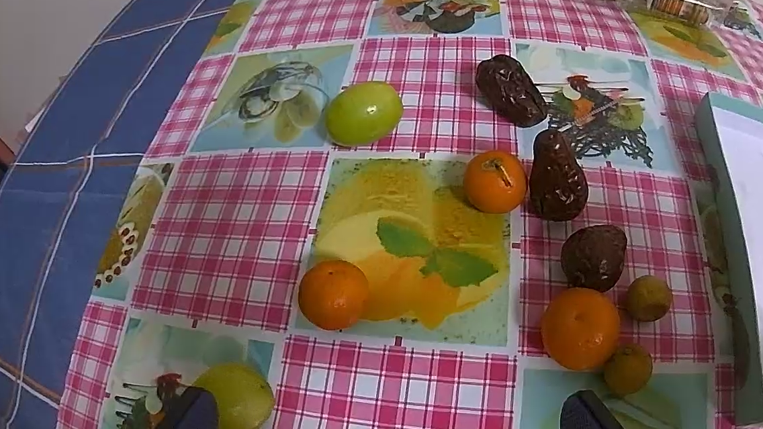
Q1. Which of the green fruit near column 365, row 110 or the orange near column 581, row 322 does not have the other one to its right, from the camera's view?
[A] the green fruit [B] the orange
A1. [B]

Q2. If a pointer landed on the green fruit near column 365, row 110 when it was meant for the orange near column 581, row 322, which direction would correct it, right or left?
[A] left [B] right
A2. [B]

